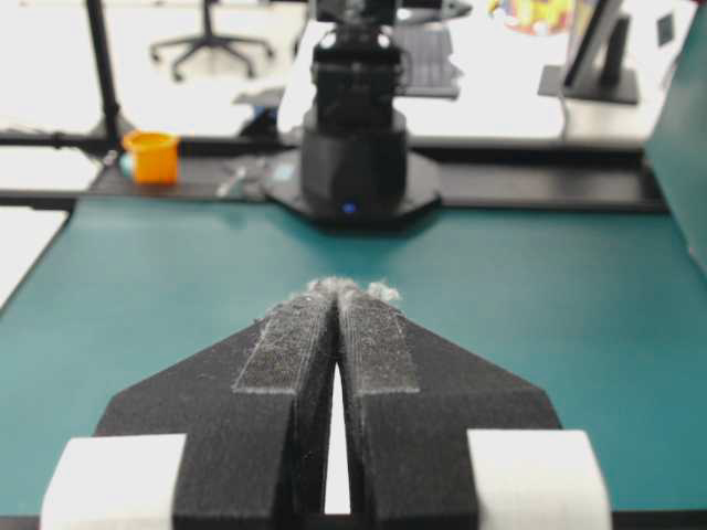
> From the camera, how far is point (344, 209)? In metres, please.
Its depth is about 0.785 m.
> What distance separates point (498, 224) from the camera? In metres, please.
Close to 0.819 m.
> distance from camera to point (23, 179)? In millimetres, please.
About 888 mm from the camera.
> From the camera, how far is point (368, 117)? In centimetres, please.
Approximately 73.3 cm.
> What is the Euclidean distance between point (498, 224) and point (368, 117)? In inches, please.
They're about 8.0 in apart.
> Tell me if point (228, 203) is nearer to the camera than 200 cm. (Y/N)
Y.
